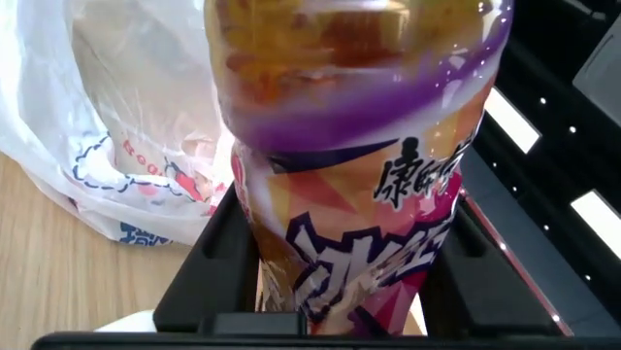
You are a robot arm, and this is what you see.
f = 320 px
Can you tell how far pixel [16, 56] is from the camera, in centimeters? 17.7 cm
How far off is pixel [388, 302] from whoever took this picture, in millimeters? 85 mm
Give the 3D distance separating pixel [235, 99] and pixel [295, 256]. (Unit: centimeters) 3.9 cm
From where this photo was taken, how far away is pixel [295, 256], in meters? 0.076 m
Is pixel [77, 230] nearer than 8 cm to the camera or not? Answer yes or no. no
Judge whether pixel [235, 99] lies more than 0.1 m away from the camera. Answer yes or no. no
